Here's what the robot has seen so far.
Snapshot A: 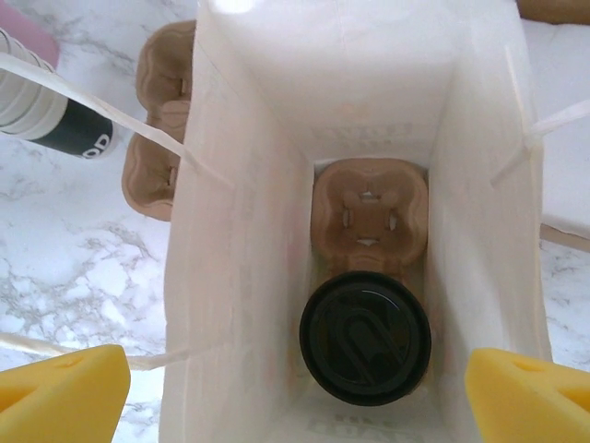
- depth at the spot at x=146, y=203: 37.2 cm.
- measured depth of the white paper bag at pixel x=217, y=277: 16.4 cm.
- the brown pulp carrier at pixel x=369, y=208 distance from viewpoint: 37.7 cm.
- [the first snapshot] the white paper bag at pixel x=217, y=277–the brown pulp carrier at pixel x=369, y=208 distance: 24.4 cm.
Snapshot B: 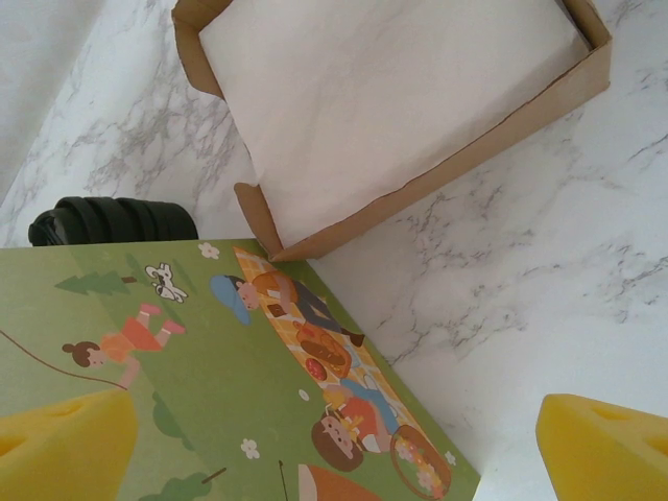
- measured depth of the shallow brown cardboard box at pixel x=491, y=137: 19.8 cm.
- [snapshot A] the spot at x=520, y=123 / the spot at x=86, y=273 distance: 47.6 cm.
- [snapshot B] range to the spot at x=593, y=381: 21.6 cm.
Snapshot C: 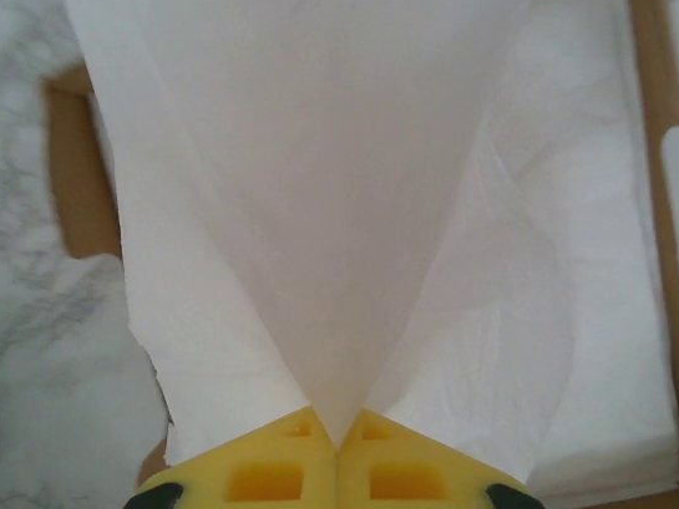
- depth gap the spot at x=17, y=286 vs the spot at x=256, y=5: 11.8 cm.
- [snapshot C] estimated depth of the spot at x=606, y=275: 18.7 cm.
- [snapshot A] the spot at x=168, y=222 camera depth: 43.2 cm.
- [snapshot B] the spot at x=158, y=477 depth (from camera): 13.1 cm.
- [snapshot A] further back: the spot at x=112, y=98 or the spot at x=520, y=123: The spot at x=112, y=98.
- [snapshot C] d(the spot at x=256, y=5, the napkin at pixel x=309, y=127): 3.1 cm.
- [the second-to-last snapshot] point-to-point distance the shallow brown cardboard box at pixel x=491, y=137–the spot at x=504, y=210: 5.5 cm.
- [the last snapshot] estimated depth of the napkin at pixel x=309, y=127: 12.1 cm.
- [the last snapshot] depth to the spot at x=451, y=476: 6.7 cm.
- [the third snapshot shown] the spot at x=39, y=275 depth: 23.2 cm.
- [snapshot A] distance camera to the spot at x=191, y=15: 48.0 cm.
